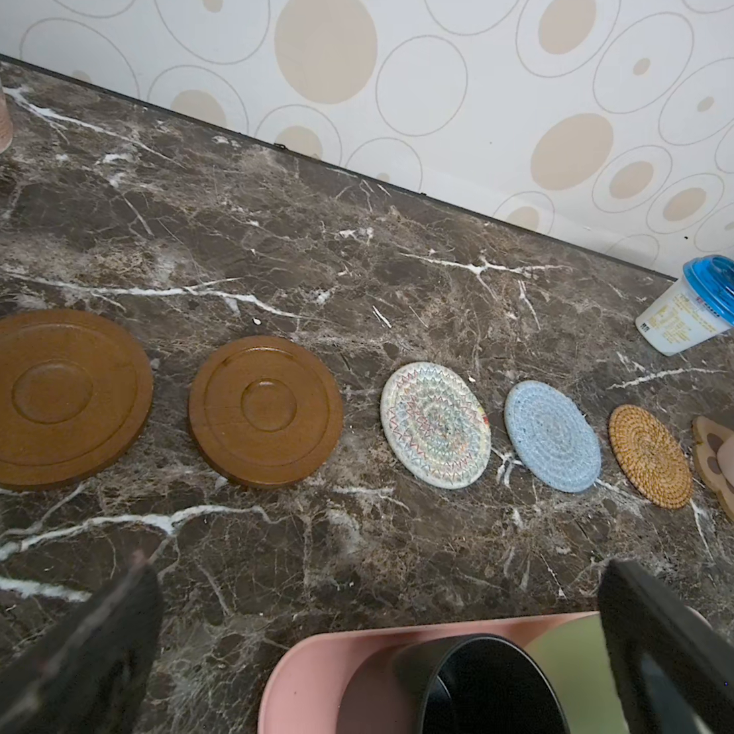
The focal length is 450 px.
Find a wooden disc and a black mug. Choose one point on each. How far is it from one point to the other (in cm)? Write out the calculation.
Wooden disc: pixel (44, 387), depth ≈ 26.9 cm
Black mug: pixel (419, 705), depth ≈ 18.4 cm
Difference across the image ≈ 24.7 cm
Depth difference = 26.9 − 18.4 = 8.5 cm
Straight-line distance = √(difference across the image² + depth difference²) = √(24.7² + 8.5²) = 26.1 cm
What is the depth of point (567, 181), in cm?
61.9
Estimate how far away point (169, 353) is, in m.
0.32
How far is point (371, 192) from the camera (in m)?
0.52
